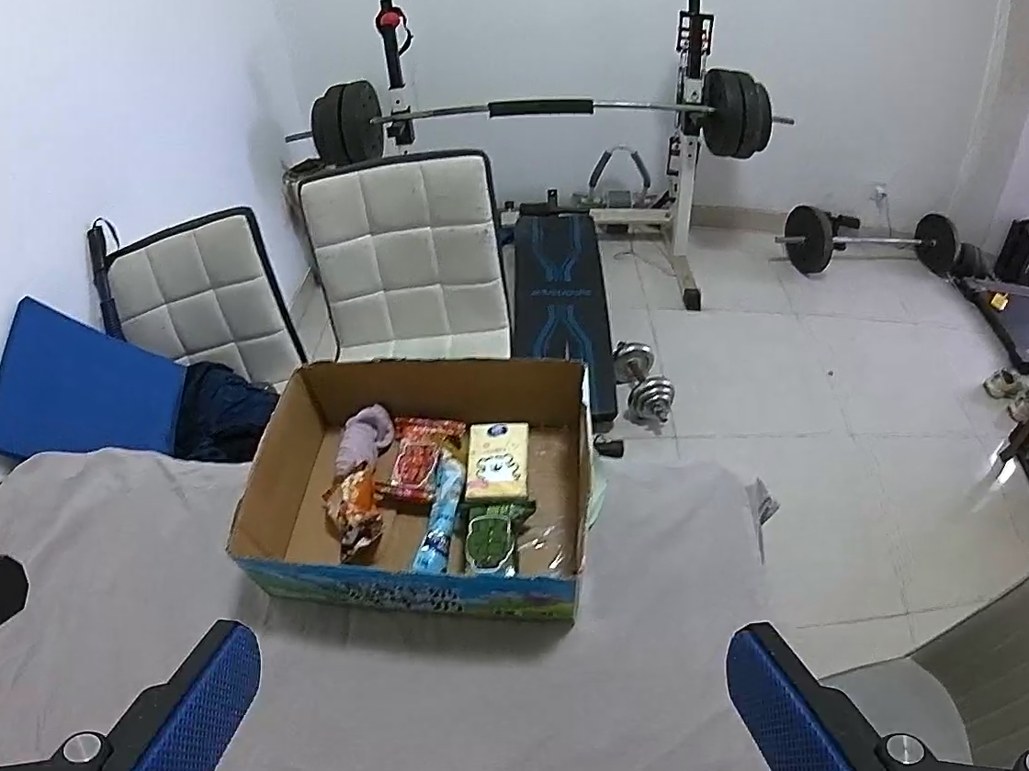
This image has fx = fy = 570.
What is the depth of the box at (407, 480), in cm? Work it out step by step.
Actual span ≈ 34.6 cm
Edges: (251, 469), (587, 493)
Apparent span = √((587 - 251)² + (493 - 469)²) = 337 px
Distance = focal length · actual span / apparent span = 570 · 34.6 / 337 = 58.5 cm
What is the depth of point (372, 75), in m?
1.612
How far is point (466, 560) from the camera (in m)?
0.554
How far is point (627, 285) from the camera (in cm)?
186.4
